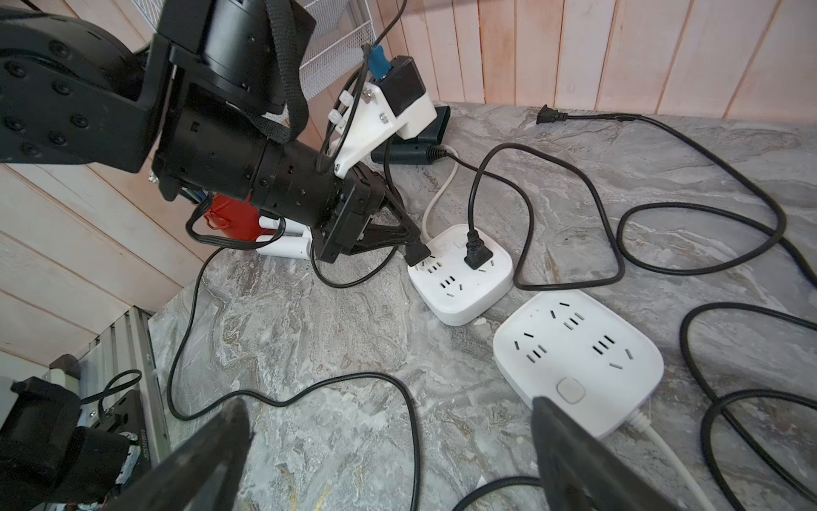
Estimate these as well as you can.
<question>What's the forward offset of the white square power strip at [458, 290] from the fingertips along the tool axis in inches? A rough figure will do. Just the number.</question>
<answer>7</answer>
<question>gripper pushed 10 in where it points... still short of the black plug at [478, 256]?</question>
<answer>No.</answer>
<question>Give the lateral move that would center the gripper on the white square power strip at [458, 290]. Measure in inches. A rough figure will do. Just the number. Count left as positive.</question>
<answer>-3</answer>
